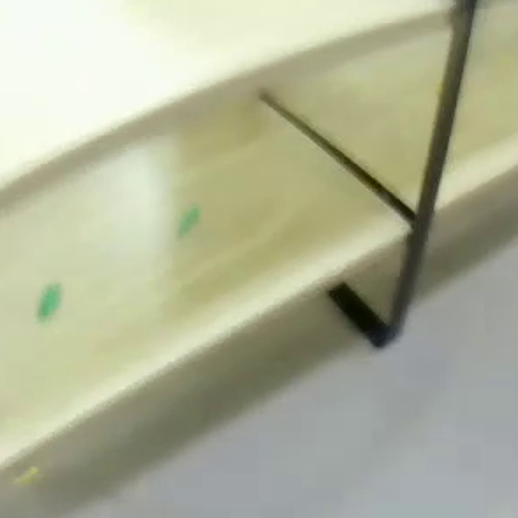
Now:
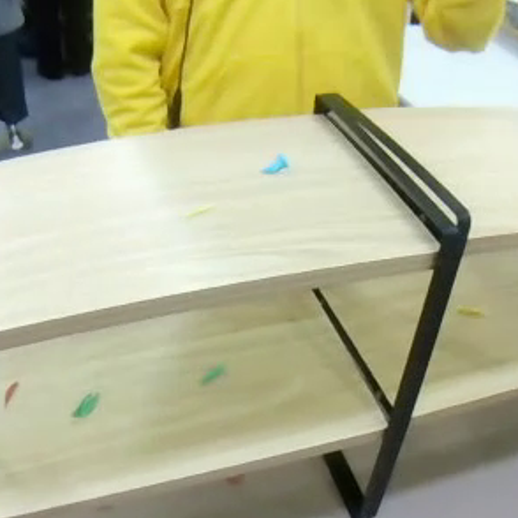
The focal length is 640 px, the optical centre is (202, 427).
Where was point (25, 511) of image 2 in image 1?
[22, 452]
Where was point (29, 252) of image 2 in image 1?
out of view
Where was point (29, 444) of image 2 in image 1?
out of view
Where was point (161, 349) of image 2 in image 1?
[114, 210]
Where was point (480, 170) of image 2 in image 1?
out of view
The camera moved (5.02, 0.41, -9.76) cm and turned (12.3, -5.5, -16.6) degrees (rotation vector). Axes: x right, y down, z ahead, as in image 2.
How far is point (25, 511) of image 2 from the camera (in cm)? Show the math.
In image 1: (22, 452)
Lens distortion: too large to triangulate
Estimated depth: about 47.1 cm
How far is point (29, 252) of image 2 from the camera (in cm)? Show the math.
In image 1: out of view, so can't triangulate
Estimated depth: about 37.3 cm
